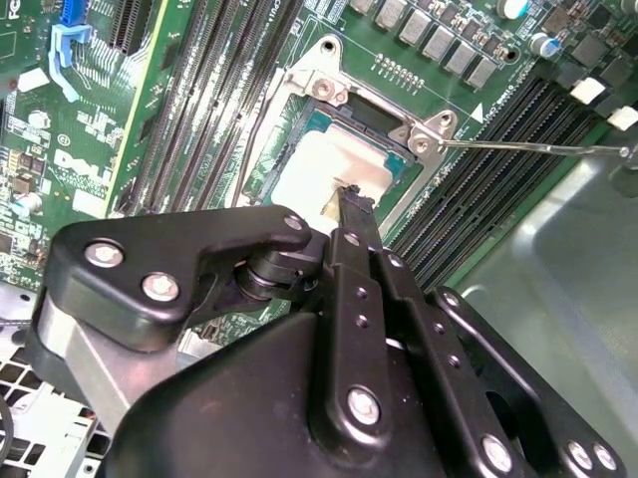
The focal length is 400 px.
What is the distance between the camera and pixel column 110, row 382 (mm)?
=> Around 64mm.
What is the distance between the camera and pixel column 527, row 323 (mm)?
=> Around 165mm.
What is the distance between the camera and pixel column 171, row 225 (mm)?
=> Around 88mm.
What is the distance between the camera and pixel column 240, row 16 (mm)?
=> Around 140mm.
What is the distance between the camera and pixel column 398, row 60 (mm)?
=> Around 149mm.
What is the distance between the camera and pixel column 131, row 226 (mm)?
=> Around 81mm.
